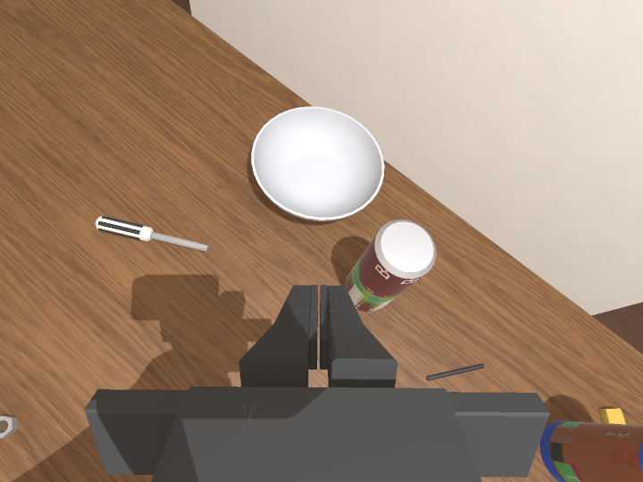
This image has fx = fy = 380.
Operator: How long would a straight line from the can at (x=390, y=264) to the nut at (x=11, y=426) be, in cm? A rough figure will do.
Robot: 36 cm
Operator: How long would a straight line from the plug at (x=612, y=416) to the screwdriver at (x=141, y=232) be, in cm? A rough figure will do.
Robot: 54 cm
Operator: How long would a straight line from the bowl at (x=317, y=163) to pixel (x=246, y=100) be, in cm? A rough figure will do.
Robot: 13 cm
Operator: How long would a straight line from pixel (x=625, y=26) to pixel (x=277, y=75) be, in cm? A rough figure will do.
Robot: 64 cm
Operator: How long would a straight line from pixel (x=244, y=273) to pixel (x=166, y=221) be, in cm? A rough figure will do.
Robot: 11 cm
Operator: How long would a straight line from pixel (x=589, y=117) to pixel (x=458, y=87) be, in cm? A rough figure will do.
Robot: 19 cm
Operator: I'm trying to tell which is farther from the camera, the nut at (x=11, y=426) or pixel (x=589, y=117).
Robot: Pixel (x=589, y=117)
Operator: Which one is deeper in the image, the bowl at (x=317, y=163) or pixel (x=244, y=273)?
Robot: The bowl at (x=317, y=163)
